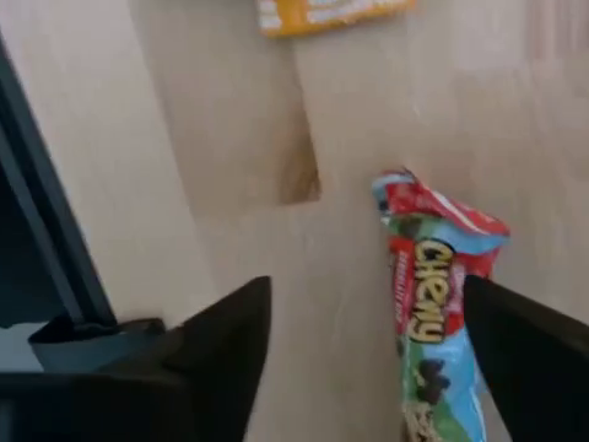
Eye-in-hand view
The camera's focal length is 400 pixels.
Operator: Would the gripper have to move left or right to meet the red-and-light-blue wrapped granola bar @ column 435, row 296?
Robot: right
